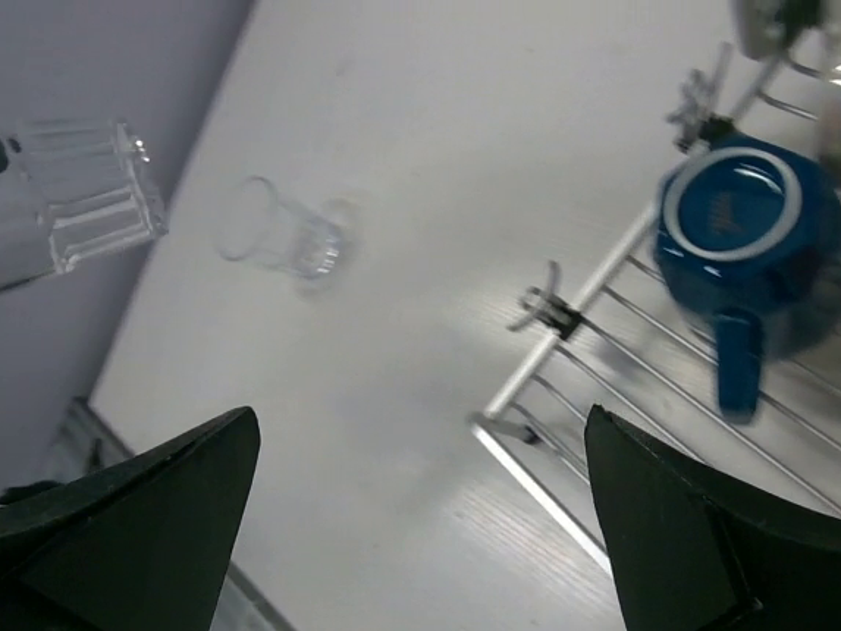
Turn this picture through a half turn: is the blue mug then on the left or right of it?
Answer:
left
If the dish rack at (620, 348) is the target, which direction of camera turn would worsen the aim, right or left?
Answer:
left
